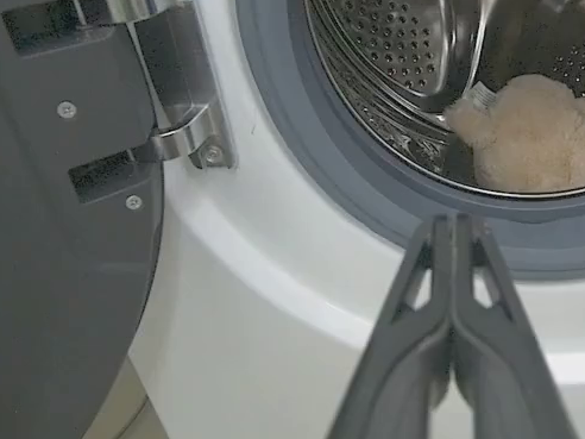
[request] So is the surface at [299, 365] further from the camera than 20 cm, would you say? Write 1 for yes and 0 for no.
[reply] 1
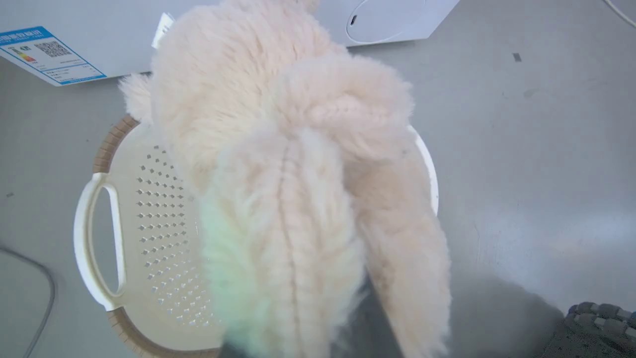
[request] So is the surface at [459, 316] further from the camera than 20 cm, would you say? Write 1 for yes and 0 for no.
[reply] 1
